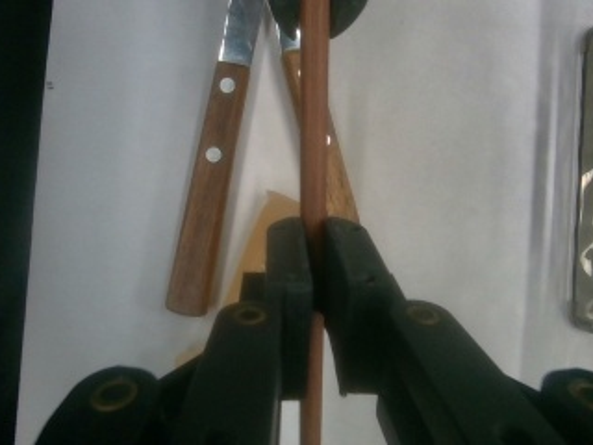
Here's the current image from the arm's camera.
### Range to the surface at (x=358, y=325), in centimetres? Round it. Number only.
7

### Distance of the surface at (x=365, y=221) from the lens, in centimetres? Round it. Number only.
18

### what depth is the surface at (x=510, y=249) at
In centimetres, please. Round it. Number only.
20

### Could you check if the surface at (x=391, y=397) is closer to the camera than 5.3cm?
No

